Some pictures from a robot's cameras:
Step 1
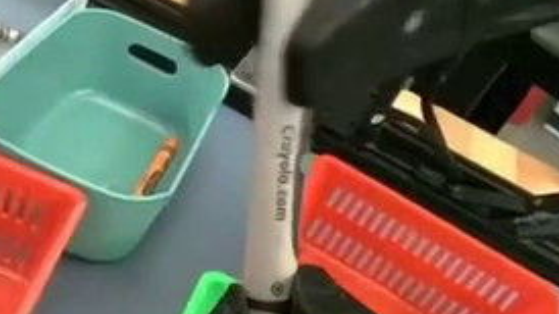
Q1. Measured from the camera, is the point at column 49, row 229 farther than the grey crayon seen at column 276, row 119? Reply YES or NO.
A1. YES

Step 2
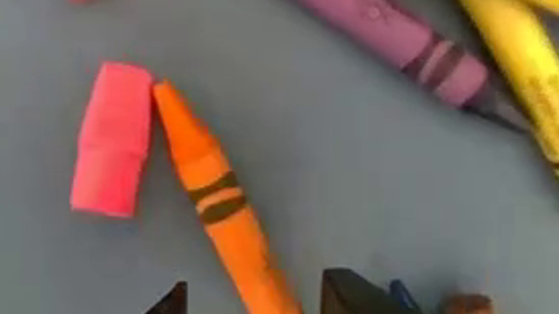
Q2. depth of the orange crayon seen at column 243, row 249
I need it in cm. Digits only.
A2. 11.0

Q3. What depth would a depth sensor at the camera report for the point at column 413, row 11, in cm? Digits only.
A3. 11.7

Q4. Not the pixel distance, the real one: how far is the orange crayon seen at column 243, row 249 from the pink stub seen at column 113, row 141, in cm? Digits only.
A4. 2.8

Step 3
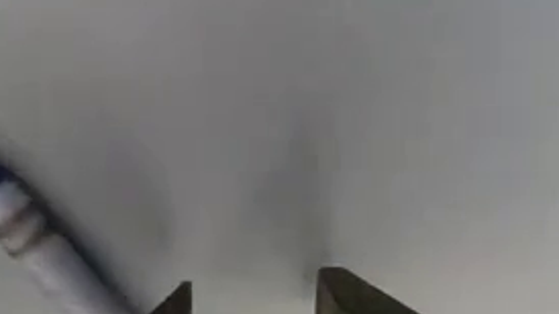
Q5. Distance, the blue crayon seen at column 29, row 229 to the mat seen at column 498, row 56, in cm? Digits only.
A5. 7.8

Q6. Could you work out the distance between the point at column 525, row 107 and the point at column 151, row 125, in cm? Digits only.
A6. 5.7

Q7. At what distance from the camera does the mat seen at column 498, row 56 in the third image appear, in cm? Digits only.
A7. 10.3

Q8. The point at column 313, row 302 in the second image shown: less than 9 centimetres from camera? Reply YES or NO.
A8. NO

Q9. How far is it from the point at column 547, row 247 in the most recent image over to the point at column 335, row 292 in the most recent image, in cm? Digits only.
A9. 4.2

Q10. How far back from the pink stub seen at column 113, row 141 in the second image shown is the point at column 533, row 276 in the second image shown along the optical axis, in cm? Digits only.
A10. 2.9

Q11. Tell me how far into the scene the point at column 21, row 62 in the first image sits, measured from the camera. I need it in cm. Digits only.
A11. 33.0

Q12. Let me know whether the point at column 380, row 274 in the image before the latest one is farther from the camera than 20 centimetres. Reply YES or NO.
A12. NO

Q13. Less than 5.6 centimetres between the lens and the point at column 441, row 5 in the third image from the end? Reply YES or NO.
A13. NO

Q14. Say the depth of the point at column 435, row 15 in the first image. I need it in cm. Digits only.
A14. 10.5

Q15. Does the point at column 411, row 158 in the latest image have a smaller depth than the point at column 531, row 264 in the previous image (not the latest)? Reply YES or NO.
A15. YES

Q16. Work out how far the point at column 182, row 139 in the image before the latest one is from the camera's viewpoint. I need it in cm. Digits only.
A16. 10.6

